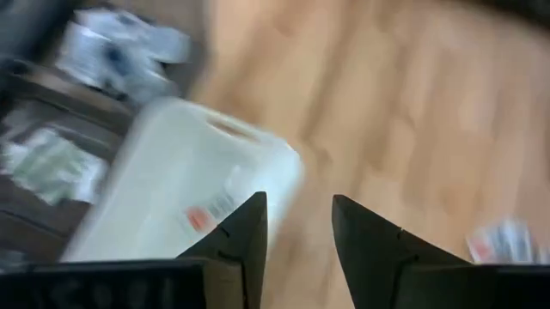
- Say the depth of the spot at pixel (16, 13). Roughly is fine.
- Around 28 centimeters.
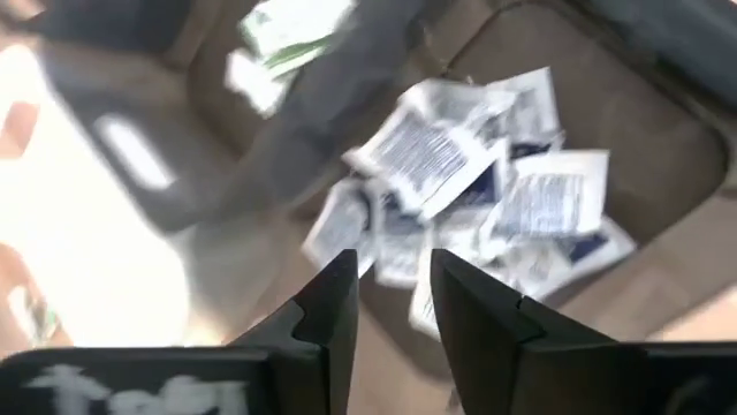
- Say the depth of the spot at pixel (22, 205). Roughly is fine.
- Around 27 centimeters.
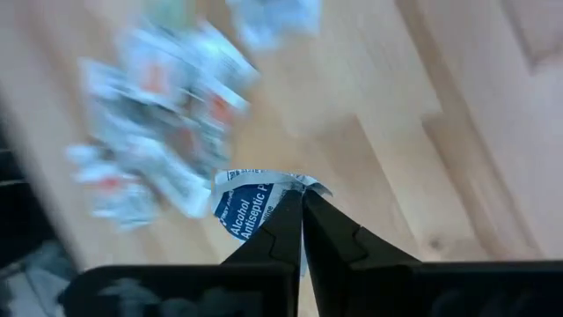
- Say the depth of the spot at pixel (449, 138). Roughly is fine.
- Around 16 centimeters.
